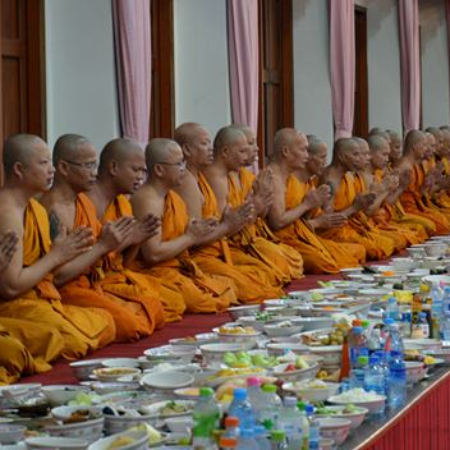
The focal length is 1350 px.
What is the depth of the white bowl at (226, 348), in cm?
434.0
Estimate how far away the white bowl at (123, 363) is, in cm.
441.4
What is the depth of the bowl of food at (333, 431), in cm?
328.3
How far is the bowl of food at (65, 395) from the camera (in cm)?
374.8
